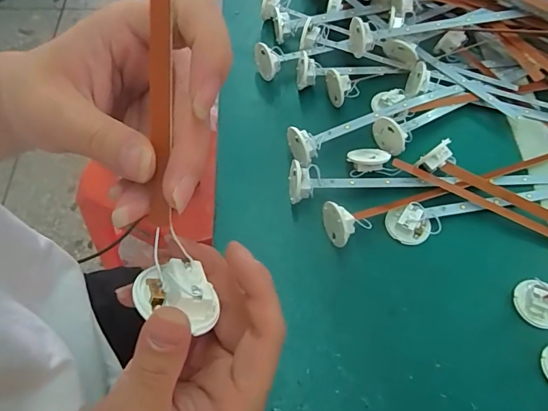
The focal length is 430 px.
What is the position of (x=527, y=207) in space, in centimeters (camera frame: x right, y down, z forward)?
(22.6, 0.2, 38.7)

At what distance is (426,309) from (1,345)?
1.013 feet

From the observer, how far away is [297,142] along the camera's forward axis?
0.391 meters

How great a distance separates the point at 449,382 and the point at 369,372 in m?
0.060

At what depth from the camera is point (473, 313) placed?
353 mm

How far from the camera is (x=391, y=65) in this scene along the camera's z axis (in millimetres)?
468

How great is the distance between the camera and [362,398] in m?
0.314

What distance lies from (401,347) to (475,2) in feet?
1.231

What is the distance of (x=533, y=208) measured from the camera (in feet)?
1.267

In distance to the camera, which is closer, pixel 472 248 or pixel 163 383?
pixel 163 383

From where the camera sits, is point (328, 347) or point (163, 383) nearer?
point (163, 383)

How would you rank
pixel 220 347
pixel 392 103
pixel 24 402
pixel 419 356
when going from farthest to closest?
1. pixel 392 103
2. pixel 419 356
3. pixel 24 402
4. pixel 220 347

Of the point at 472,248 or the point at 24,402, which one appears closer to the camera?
the point at 24,402

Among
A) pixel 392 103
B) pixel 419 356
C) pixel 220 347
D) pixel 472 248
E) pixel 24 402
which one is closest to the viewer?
pixel 220 347

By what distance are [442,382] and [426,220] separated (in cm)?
13.2

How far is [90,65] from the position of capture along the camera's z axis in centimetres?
17.6

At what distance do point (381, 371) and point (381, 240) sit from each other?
109 millimetres

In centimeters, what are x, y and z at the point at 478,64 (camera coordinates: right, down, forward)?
(22.7, -15.6, 47.8)

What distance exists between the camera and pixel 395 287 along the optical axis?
35.9 cm

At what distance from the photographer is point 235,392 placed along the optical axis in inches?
7.21

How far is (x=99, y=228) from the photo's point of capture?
777 mm

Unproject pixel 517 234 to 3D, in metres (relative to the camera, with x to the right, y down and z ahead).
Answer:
(0.217, 0.026, 0.387)
